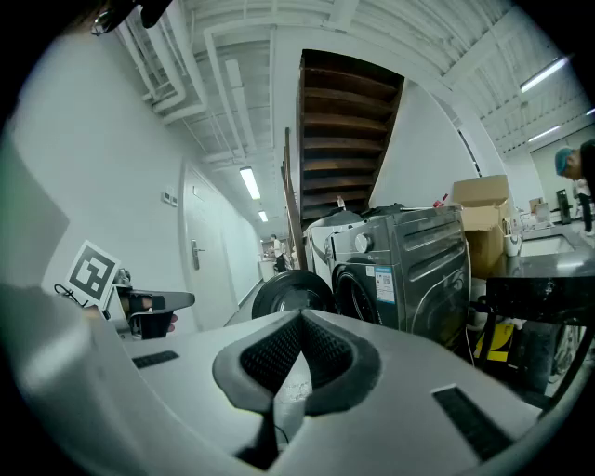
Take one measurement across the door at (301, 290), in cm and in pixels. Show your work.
Physical span ≈ 43.9 cm
Opposite edges: (255, 295), (329, 288)
Apparent span = sqrt((329 - 255)^2 + (295 - 288)^2) = 74 px
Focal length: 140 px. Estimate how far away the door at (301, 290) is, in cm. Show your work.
Depth = focal length * physical span / apparent span = 140 * 43.9 / 74 = 83.1 cm
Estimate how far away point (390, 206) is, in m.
1.513
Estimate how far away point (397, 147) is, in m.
1.544
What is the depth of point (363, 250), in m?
0.450
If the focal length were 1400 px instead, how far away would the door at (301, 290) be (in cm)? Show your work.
Depth = focal length * physical span / apparent span = 1400 * 43.9 / 74 = 830.5 cm
